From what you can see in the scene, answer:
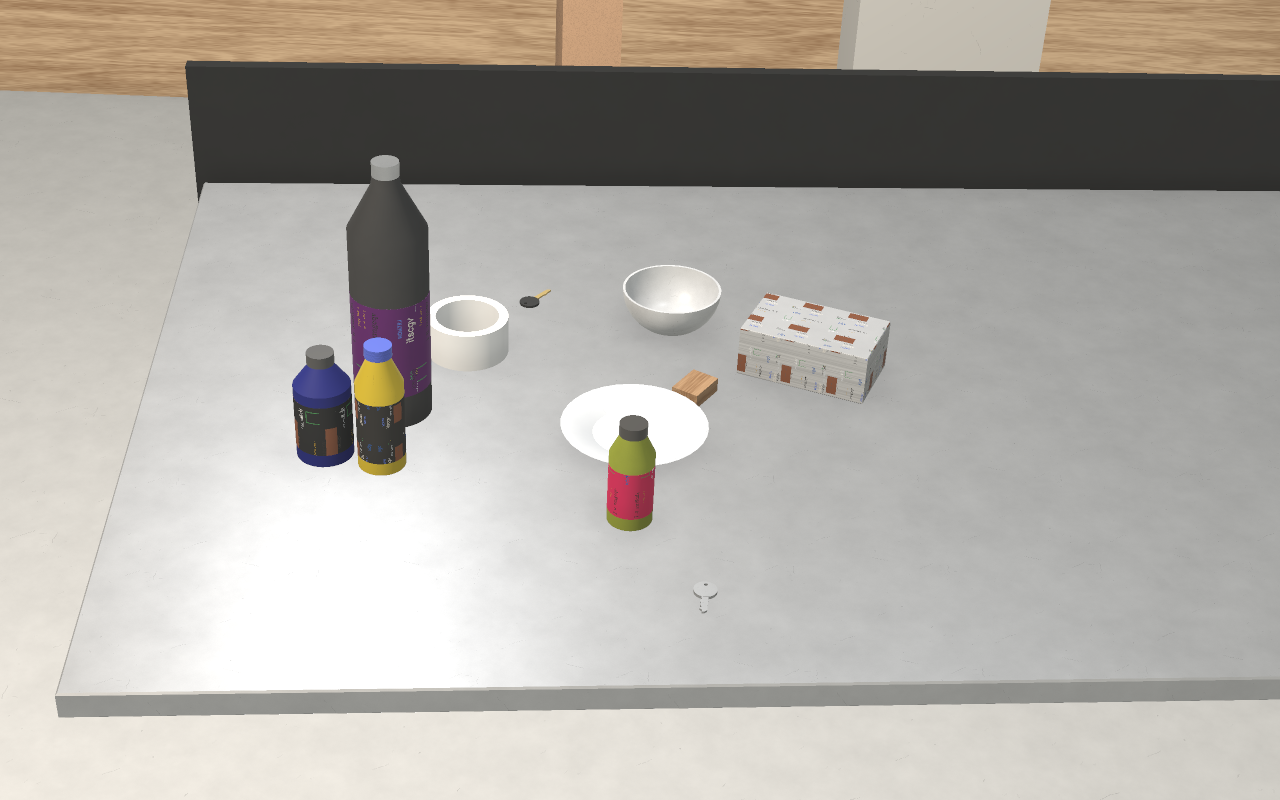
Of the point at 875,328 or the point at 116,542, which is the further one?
the point at 875,328

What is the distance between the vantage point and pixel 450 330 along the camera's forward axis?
7.161ft

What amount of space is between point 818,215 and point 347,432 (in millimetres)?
852

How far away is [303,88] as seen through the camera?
2518mm

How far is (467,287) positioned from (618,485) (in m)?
0.542

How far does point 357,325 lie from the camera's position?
2033mm

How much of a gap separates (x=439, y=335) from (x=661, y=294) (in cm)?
31.0

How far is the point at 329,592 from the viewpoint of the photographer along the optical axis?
1841 millimetres

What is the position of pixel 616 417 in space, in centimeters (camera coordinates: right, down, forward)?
(-2.7, 2.0, 212.1)

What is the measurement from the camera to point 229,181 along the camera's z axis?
2586 millimetres

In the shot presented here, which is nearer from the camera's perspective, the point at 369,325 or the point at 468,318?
the point at 369,325

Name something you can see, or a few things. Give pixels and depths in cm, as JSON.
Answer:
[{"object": "key", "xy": [704, 593], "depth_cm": 185.9}]

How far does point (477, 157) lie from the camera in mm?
2592

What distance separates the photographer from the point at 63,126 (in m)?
4.516

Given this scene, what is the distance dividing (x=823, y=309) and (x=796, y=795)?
83.9cm

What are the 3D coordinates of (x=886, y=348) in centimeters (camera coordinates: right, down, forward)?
(29.7, -6.2, 223.1)

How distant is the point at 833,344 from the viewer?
85.18 inches

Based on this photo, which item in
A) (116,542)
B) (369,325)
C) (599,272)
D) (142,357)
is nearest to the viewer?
(116,542)
